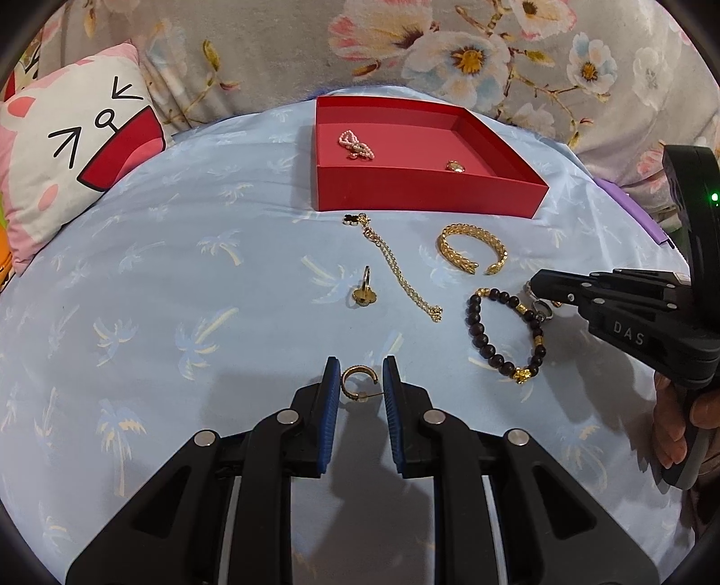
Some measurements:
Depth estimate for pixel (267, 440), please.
Pixel (267, 440) sits about 63 millimetres away.
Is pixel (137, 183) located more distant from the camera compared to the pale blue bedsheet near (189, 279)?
yep
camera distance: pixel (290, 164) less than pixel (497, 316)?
nope
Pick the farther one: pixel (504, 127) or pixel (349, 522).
Pixel (504, 127) is farther.
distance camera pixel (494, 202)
Estimated at 244 millimetres.
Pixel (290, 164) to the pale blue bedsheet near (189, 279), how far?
Straight line: 206 millimetres.
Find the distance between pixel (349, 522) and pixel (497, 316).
Somewhere around 150 millimetres.
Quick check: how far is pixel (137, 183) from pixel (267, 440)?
About 419 millimetres, straight-line.
